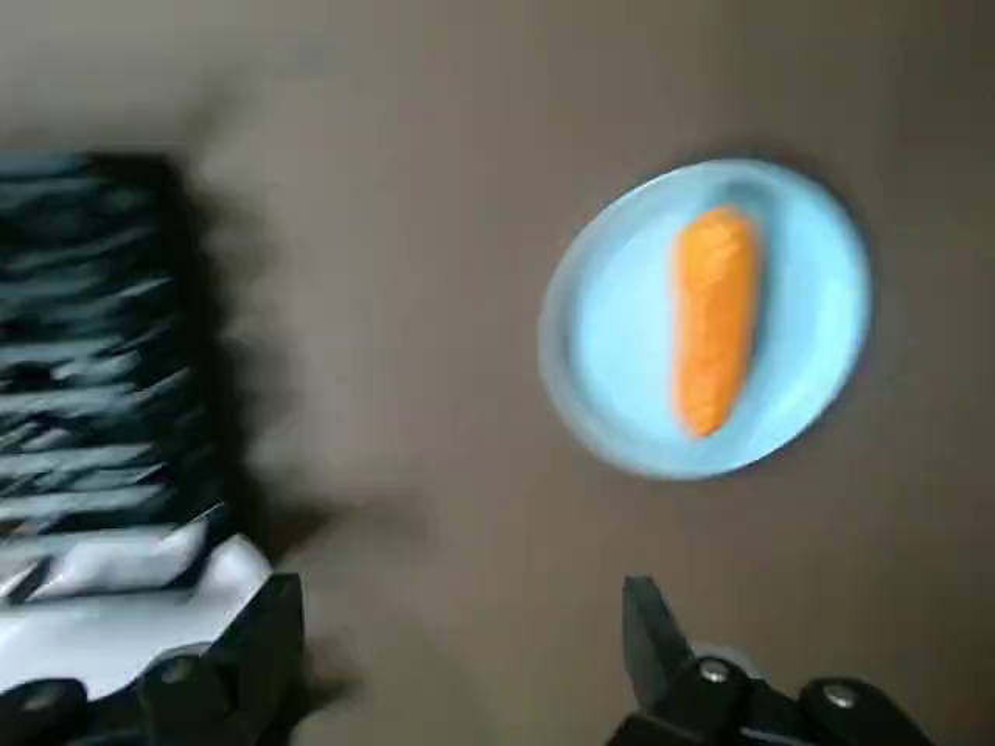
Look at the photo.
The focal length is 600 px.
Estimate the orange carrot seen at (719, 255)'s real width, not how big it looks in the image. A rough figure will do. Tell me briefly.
41 mm, roughly.
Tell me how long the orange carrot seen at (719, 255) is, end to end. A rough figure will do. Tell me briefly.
close to 125 mm
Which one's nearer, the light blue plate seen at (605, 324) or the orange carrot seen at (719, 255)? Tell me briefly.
Pretty sure it's the orange carrot.
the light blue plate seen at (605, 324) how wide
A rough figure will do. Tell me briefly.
198 mm wide.
